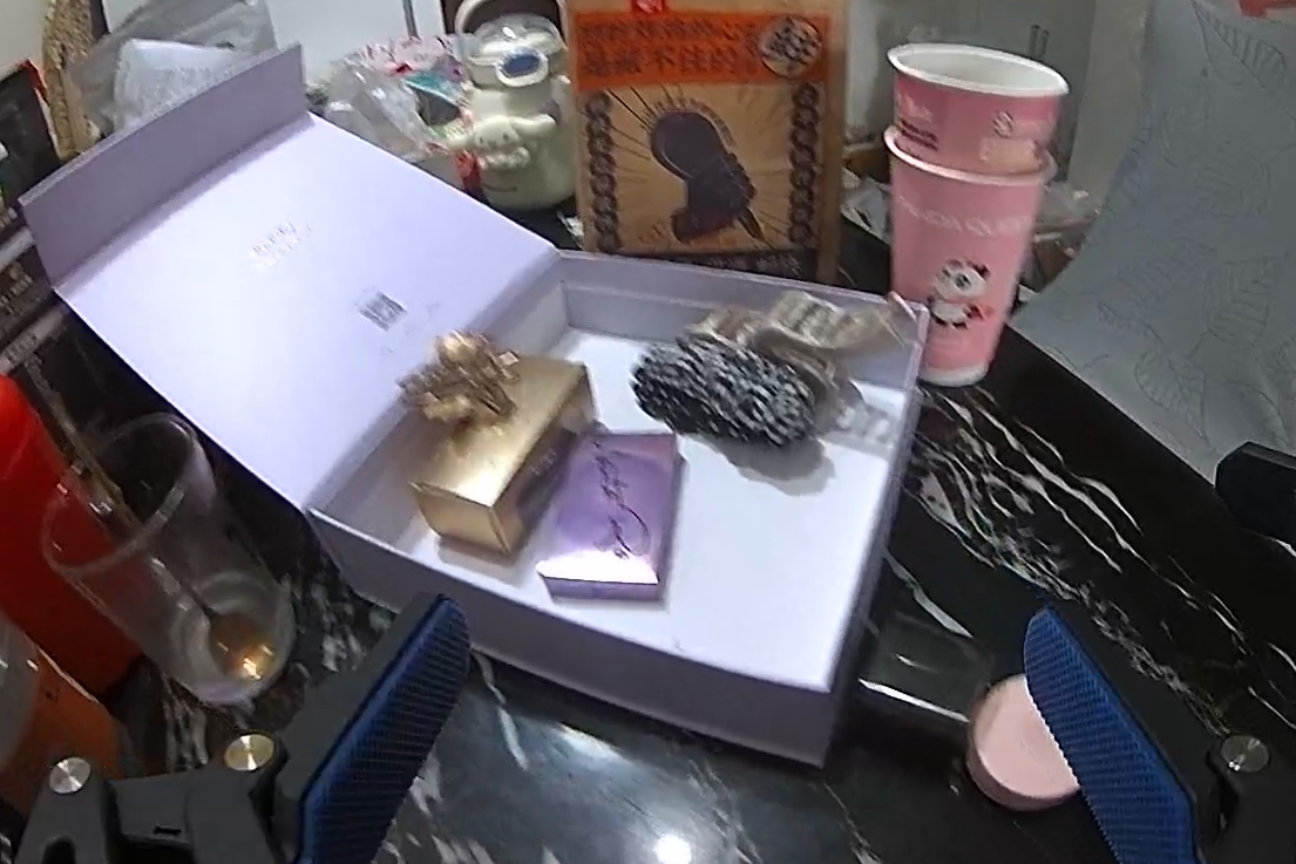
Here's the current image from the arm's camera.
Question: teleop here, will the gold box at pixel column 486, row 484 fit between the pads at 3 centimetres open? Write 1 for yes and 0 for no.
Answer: 0

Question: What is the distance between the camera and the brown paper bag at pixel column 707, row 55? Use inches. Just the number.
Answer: 13.9

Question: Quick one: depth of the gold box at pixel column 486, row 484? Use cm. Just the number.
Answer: 29.7

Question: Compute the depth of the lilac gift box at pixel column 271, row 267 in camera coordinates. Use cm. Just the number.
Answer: 32.2

